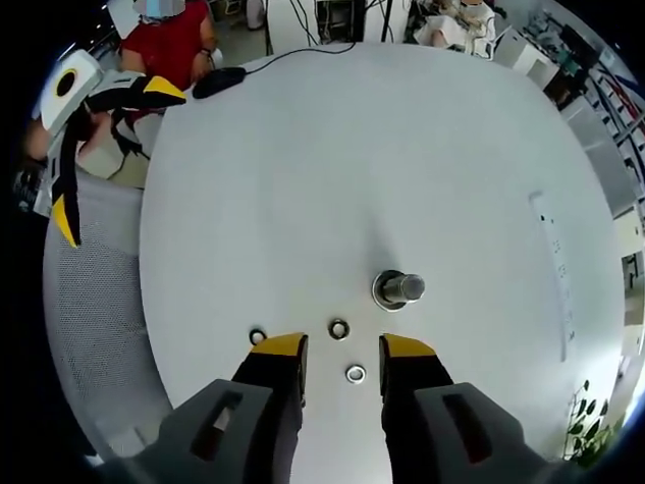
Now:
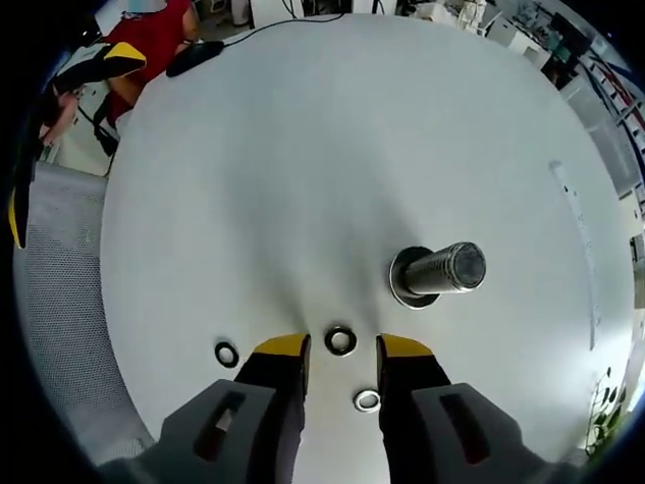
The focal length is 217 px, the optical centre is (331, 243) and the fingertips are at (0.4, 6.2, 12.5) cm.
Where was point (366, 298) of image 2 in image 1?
[357, 300]
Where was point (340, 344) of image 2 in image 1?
[339, 332]
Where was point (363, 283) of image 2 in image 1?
[355, 290]
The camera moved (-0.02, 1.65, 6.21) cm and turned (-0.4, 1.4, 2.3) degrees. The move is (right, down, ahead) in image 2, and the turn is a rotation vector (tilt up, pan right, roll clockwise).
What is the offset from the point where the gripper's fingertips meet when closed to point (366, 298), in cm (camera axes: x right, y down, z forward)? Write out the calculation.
In image 1: (357, 300)
Lens distortion: small
Without the rotation = (357, 300) rotated by (0.4, -1.4, -2.3) degrees = (354, 297)
Disparity in x = 354 - 366 = -12 px
Pixels from centre = 354 - 331 = 23 px
Depth = (focal length * move right - pixels from centre * move ahead) / disparity = (217 * (-0.02) - 23 * 6.21) / (-12) = (-4.34 - 142.83) / (-12) = -147.17 / (-12) = 12.3 cm
Right of the camera = (x - centre x) * depth / focal length = (366 - 331) * 12.3 / 217 = 2.0 cm
Down from the camera = (y - centre y) * depth / focal length = (298 - 243) * 12.3 / 217 = 3.1 cm
From the fingertips = (right, down, depth) - fingertips = (2.0, 3.1, 12.3) - (0.4, 6.2, 12.5) = (1.6, -3.1, -0.2) cm
Between the fingers? no
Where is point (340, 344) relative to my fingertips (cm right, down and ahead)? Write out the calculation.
In image 1: (339, 332)
Lens distortion: small
Without the rotation = (339, 332) rotated by (0.4, -1.4, -2.3) degrees = (337, 330)
Disparity in y = 330 - 344 = -14 px
Pixels from centre = 330 - 243 = 87 px
Depth = (focal length * move down - pixels from centre * move ahead) / disparity = (217 * 1.65 - 87 * 6.21) / (-14) = (358.05 - 540.27) / (-14) = -182.22 / (-14) = 13.0 cm
Right of the camera ≈ 0.6 cm
Down from the camera ≈ 6.5 cm
From the fingertips = (right, down, depth) - fingertips = (0.6, 6.5, 13.0) - (0.4, 6.2, 12.5) = (0.2, 0.3, 0.5) cm
Between the fingers? yes
